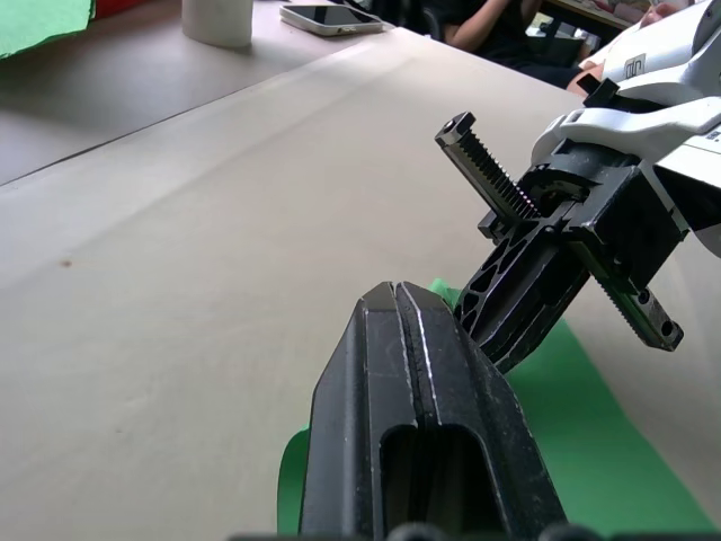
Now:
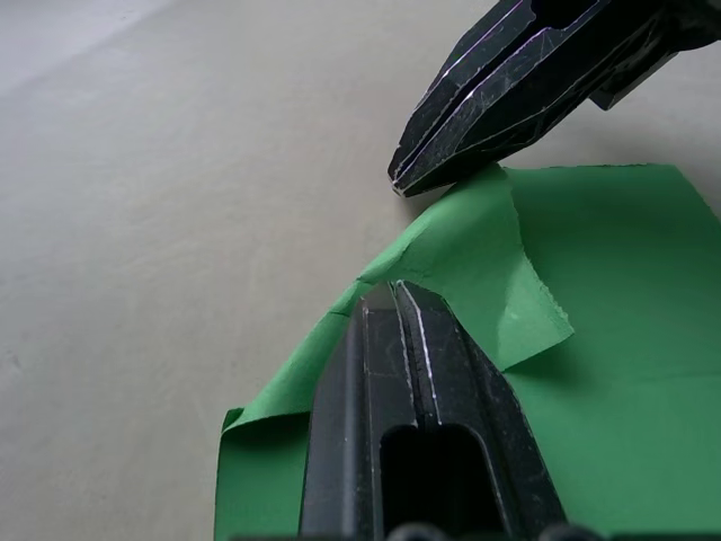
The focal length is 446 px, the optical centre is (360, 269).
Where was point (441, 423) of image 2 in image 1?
on the gripper
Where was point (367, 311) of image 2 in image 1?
on the gripper
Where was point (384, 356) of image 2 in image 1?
on the gripper
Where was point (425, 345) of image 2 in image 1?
on the gripper
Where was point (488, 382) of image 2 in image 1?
on the gripper
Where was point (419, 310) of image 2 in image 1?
on the gripper
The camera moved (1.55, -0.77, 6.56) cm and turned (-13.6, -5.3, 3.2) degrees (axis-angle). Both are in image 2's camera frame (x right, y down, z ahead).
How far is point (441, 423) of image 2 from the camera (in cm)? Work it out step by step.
Same point in image 1: it moves with the camera, so can't triangulate
Depth ≈ 5.8 cm
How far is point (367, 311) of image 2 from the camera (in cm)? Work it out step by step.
Same point in image 1: it moves with the camera, so can't triangulate
Depth ≈ 8.1 cm
